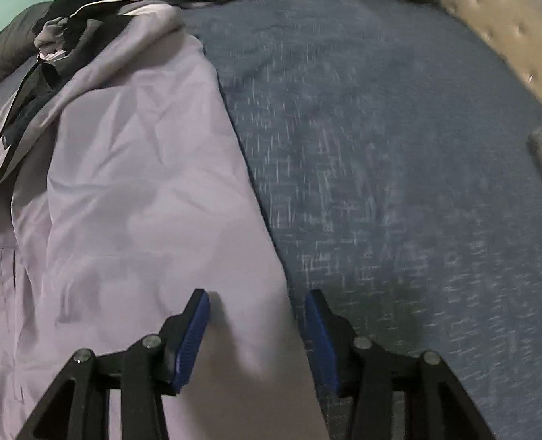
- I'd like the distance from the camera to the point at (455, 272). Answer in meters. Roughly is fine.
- It's roughly 0.11 meters from the lens.
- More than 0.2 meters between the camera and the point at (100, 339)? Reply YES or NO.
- NO
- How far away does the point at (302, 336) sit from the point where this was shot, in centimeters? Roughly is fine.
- Looks like 11 centimeters.
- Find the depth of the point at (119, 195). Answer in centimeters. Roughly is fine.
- It's about 14 centimeters away.
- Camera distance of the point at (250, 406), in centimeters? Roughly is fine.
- Somewhere near 10 centimeters.
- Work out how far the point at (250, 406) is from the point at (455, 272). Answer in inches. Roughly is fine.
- Around 5 inches, point to point.
